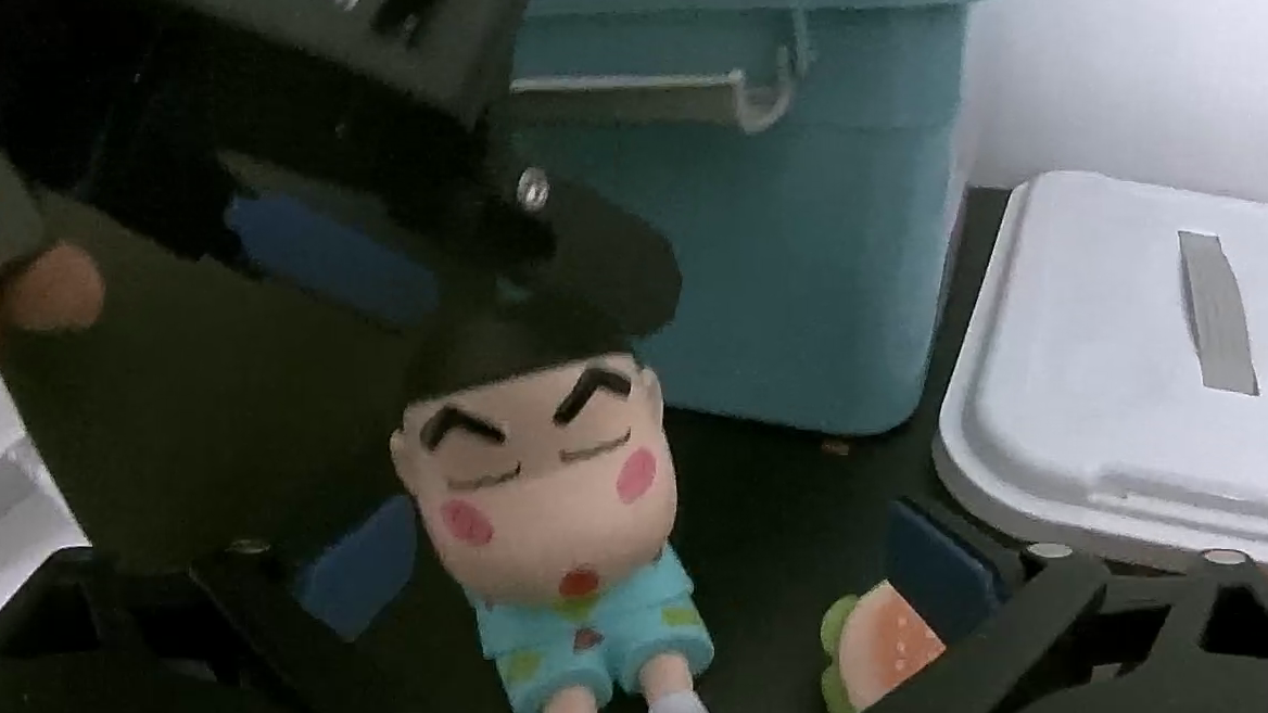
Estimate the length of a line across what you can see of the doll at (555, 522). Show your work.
Real size: about 5.1 cm
Opposite edges: (435, 547), (675, 499)
Apparent size = sqrt((675 - 435)^2 + (547 - 499)^2) = 245 px
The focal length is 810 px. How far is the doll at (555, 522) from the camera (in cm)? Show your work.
Distance from the camera = focal length * real size / apparent size = 810 * 5.1 / 245 = 16.9 cm
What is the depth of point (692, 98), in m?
0.178
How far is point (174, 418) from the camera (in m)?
0.234
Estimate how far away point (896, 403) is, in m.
0.256
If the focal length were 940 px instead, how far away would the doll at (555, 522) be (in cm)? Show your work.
Distance from the camera = focal length * real size / apparent size = 940 * 5.1 / 245 = 19.6 cm
